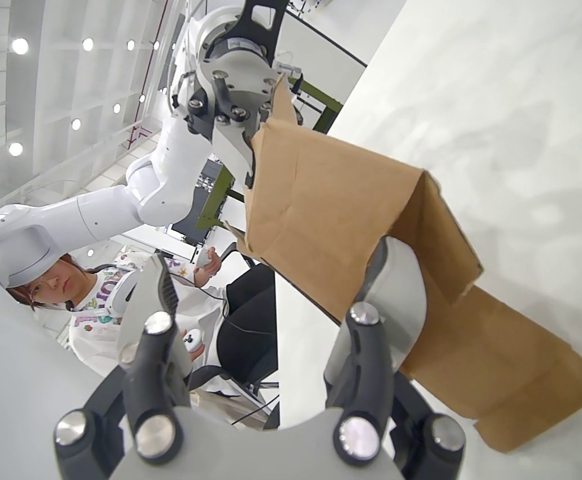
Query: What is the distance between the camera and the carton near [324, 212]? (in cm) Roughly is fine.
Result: 13 cm or so.
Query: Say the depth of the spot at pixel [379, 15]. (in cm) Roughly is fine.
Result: Approximately 179 cm.
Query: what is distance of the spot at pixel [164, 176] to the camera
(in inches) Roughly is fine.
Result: Around 16 in.
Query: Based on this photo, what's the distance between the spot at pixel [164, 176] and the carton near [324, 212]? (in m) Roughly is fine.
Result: approx 0.36 m
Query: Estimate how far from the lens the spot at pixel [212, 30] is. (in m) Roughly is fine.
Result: Maybe 0.22 m.
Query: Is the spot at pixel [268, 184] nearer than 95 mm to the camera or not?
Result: No.
